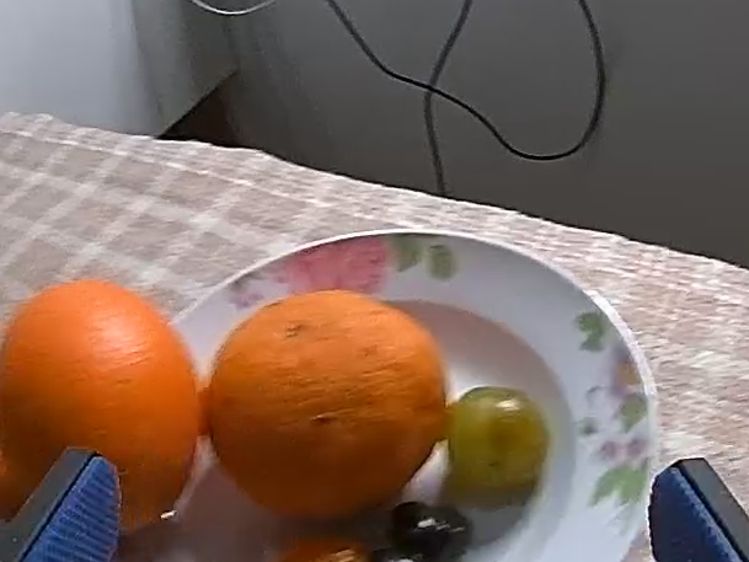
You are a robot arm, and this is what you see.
Holding which one near the lens would still let the robot see more of the scene, the green fruit at [499, 439] or the orange at [328, 395]?

the green fruit

Sweeping the orange at [328, 395] farther from the green fruit at [499, 439]: fingers go on which side of the orange at [328, 395], left or right, in the camera view?

right

When the wrist drifts right in the image from above the orange at [328, 395], is it going toward or away from the green fruit at [499, 439]?

toward

Photographed from the same distance, which would take up fewer pixels in the image, the green fruit at [499, 439] or the orange at [328, 395]?

the green fruit

